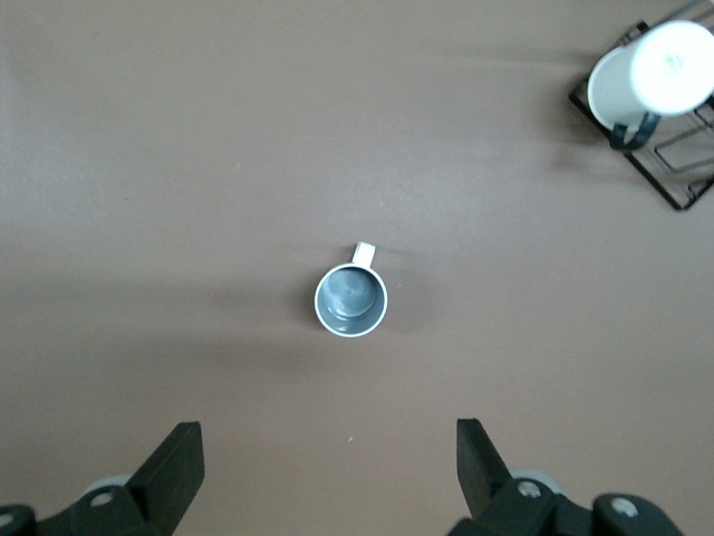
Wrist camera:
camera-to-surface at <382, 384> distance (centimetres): 59.2
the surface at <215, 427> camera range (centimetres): 58.8
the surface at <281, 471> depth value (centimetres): 59.7
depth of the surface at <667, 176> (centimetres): 57.5
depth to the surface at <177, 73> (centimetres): 54.9
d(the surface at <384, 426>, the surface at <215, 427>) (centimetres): 23.1
